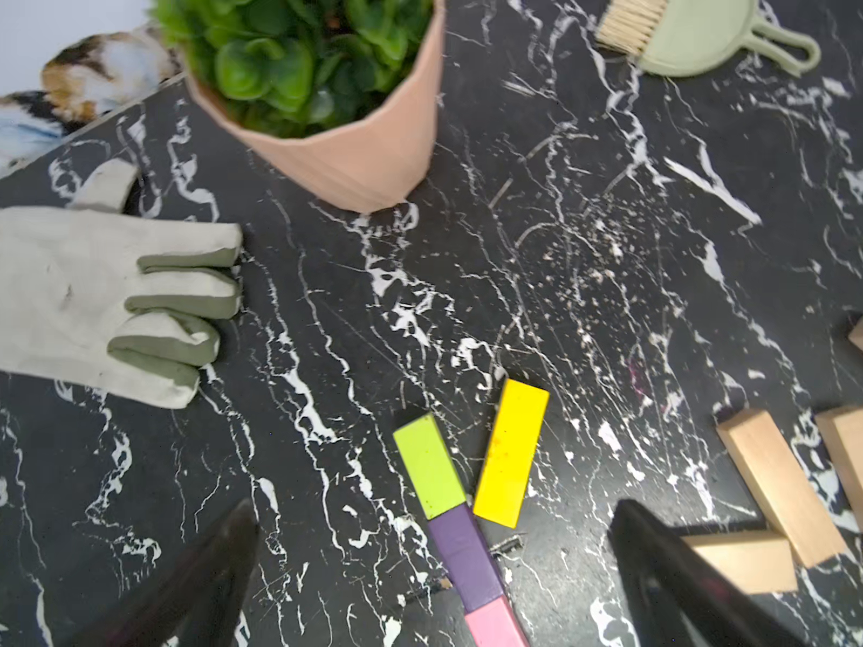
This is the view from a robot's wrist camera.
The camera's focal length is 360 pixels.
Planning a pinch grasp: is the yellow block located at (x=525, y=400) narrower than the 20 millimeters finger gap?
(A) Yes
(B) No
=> (B)
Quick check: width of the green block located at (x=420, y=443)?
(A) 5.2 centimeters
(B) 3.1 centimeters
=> (B)
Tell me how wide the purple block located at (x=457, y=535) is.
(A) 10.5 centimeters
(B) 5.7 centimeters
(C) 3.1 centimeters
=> (C)
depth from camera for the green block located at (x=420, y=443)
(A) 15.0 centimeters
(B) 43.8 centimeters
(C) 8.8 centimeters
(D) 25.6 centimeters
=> (D)
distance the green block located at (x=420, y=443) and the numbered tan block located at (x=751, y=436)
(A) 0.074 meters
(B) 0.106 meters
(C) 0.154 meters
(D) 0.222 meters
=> (D)
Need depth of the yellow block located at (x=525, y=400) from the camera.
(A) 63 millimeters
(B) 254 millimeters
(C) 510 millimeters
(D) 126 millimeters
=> (B)
